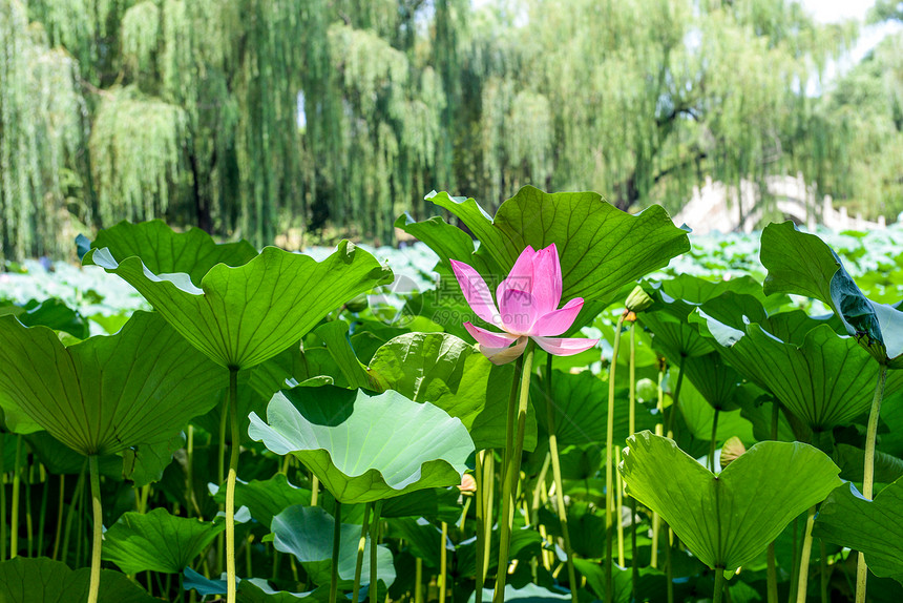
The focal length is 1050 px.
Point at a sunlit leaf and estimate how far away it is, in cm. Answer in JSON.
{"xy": [728, 495], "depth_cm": 146.8}
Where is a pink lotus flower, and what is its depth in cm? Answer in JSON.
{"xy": [523, 308], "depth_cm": 149.7}
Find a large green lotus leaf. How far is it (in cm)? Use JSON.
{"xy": [245, 296], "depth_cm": 157.3}
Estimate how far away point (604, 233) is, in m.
1.654
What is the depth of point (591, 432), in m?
2.334
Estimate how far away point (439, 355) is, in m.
1.631
